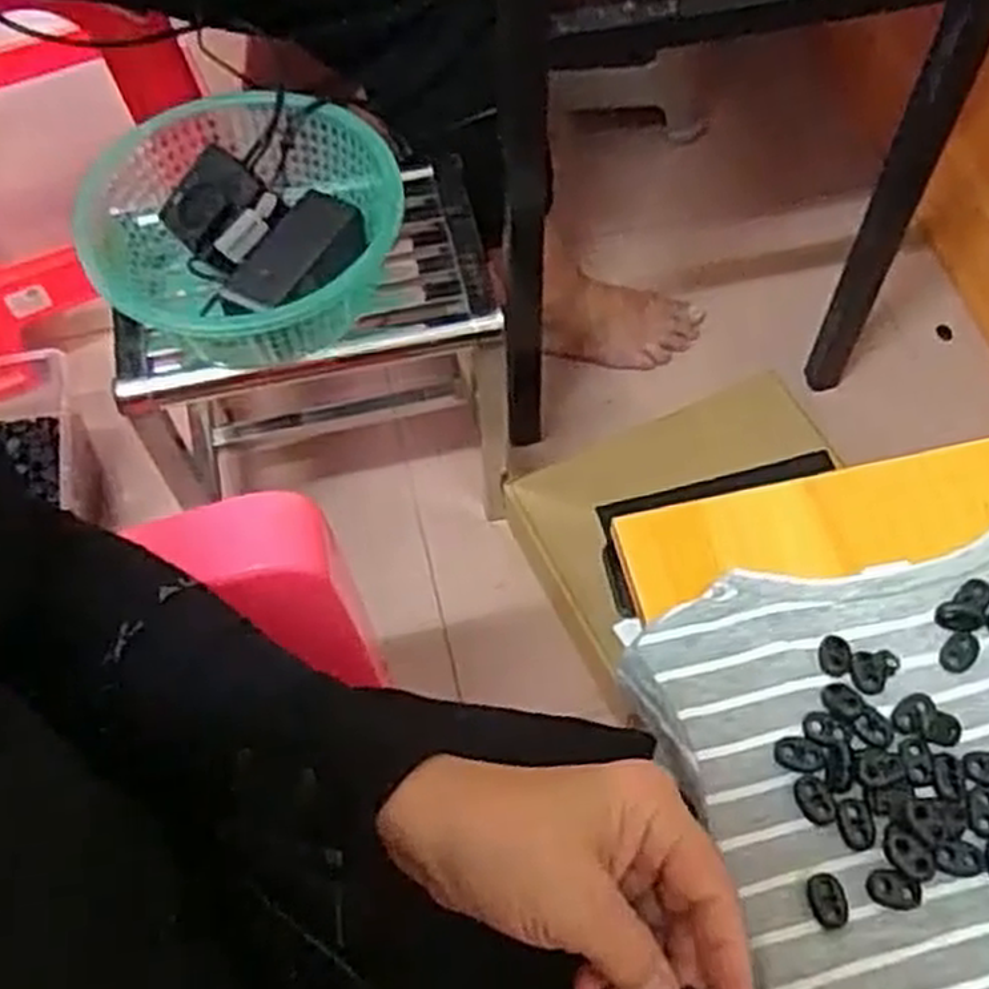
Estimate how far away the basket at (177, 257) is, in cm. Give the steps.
Edge pixels: (72, 231), (402, 231)
True size ≈ 25.9 cm
Size in the image = 402 - 72 = 330 px
Focal length ≈ 1020 px
Distance from the camera = focal length × true size / size in the image = 1020 × 25.9 / 330 = 80.1 cm
